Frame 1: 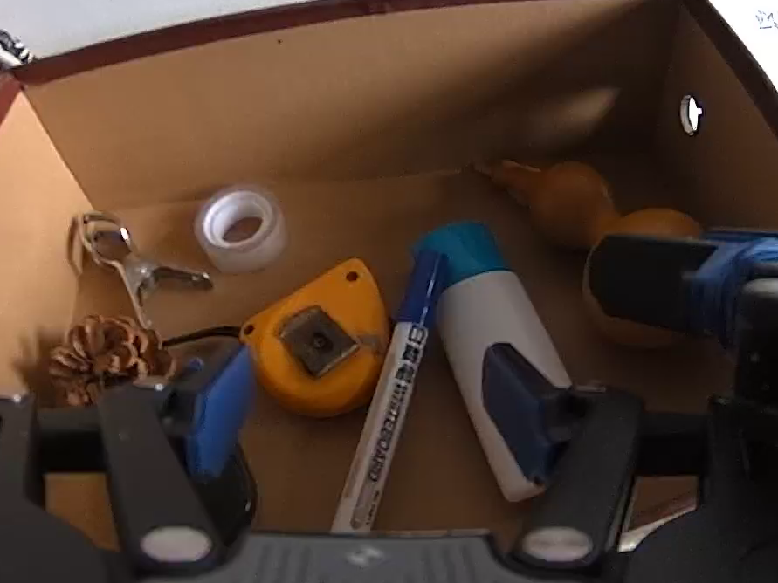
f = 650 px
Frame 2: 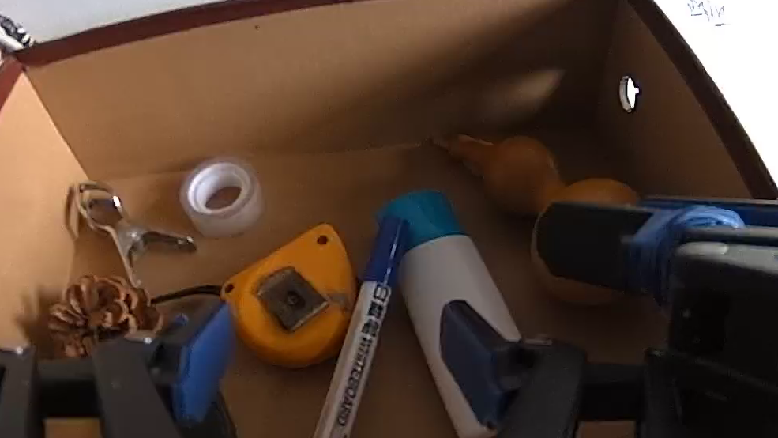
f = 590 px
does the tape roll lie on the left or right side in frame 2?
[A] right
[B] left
B
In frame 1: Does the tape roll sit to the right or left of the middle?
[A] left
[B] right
A
